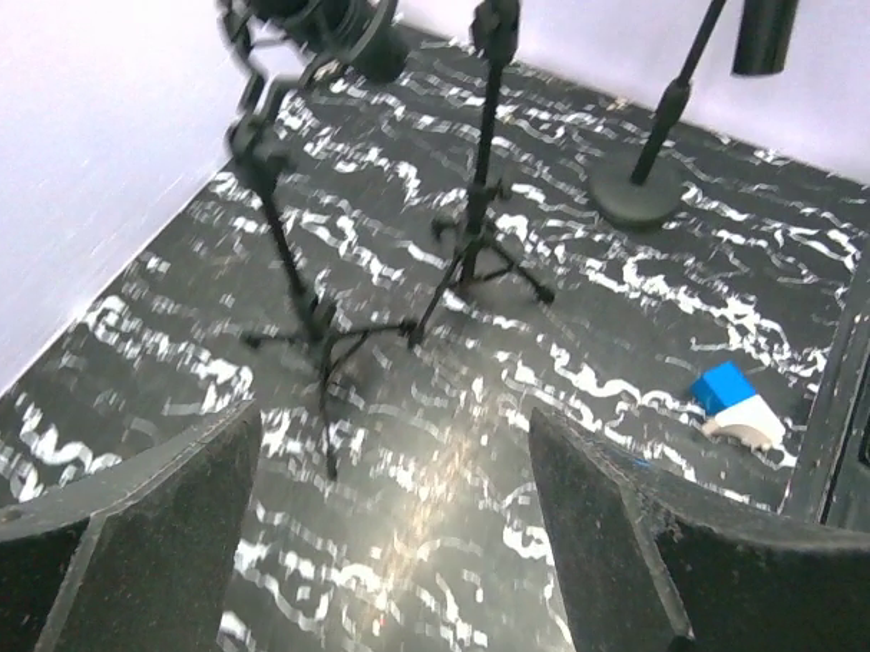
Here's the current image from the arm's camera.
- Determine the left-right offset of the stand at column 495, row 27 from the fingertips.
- right: 0.057 meters
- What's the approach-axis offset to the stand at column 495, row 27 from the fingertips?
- 0.277 meters
